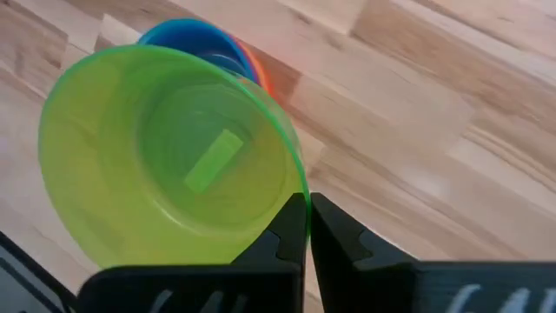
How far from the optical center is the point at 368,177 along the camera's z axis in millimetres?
253

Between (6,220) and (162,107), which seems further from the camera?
(6,220)

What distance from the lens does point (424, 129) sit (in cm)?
23.4

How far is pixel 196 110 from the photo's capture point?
0.462 ft

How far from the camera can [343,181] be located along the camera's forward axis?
0.260m

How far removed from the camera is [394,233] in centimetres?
25.2

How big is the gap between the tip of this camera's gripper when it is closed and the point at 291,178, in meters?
0.032

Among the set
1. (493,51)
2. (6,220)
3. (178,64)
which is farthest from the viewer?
(6,220)

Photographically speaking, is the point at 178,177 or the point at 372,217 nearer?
the point at 178,177

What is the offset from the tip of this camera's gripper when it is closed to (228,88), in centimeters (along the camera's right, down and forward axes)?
(-3.6, -5.2, 2.6)

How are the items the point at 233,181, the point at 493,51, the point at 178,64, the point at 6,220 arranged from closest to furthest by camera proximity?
the point at 178,64 < the point at 233,181 < the point at 493,51 < the point at 6,220

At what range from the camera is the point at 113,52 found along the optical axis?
0.361 feet

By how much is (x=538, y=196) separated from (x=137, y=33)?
40.4cm

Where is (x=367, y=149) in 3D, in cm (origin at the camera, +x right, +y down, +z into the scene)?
(7.6, -0.8, 25.0)

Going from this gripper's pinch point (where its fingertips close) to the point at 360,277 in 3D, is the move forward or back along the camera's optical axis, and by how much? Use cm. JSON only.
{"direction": "back", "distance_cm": 5.6}

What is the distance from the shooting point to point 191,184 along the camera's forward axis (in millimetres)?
151

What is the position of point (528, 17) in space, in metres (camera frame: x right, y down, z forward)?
(0.180, -0.102, 0.204)

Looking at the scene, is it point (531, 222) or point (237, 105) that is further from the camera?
point (531, 222)

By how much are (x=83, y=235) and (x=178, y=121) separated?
0.223 feet

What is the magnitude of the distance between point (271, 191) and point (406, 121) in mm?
151

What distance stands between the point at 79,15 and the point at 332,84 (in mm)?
313

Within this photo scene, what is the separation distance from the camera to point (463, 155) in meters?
0.227

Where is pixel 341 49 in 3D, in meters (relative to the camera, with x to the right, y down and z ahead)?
(0.052, -0.094, 0.245)

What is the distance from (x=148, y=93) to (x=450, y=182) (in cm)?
23.3

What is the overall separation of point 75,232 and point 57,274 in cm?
37.9

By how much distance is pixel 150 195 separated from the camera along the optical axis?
15.1 cm

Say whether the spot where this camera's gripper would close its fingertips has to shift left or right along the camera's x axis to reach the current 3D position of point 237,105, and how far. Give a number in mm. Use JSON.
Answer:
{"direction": "left", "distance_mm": 32}
